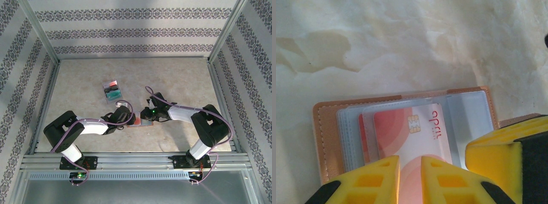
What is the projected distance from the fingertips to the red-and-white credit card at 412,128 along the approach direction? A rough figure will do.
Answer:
23 millimeters
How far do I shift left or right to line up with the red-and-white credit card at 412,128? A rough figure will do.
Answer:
Right: 1 millimeter
